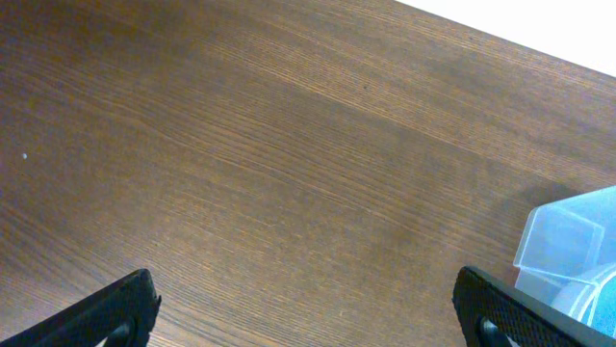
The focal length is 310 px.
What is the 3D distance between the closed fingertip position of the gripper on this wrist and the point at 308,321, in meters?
0.224

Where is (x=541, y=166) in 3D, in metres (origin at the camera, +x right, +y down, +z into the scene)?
(0.246, -0.009, 0.328)

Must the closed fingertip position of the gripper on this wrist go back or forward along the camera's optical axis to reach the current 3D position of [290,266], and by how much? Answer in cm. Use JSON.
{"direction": "forward", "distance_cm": 20.8}

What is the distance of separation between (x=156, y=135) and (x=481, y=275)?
0.327 meters

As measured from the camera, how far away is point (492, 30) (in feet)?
1.174

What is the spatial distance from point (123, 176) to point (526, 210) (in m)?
0.414

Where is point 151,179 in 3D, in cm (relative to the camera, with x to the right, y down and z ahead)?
(-16.2, 0.6, 31.7)

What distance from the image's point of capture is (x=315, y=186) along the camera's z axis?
319 mm

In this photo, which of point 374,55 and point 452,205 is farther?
point 374,55

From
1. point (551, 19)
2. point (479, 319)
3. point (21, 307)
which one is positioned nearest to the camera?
point (479, 319)

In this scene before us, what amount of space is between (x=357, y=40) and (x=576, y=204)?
0.287 meters

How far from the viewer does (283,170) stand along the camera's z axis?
0.322 m

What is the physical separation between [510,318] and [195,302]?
0.285 meters

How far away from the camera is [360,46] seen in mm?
353

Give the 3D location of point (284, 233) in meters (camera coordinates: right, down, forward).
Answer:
(-0.025, 0.059, 0.309)

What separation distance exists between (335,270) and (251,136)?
160mm

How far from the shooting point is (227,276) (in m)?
0.300

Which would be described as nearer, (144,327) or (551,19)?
(144,327)

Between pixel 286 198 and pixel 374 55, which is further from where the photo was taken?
pixel 374 55

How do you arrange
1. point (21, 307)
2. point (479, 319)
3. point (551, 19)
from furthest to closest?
1. point (551, 19)
2. point (21, 307)
3. point (479, 319)

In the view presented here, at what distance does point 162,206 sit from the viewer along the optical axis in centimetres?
31.2

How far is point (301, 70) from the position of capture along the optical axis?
34.5 cm

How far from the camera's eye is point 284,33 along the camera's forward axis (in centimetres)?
35.5

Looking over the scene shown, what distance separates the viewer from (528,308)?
6.7 centimetres

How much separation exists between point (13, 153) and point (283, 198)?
11.15 inches

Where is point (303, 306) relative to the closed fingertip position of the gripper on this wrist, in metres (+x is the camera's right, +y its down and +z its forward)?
(-0.005, 0.092, 0.200)

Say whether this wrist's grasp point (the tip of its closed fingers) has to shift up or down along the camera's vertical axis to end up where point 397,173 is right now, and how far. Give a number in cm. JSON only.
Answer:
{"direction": "up", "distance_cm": 3.5}
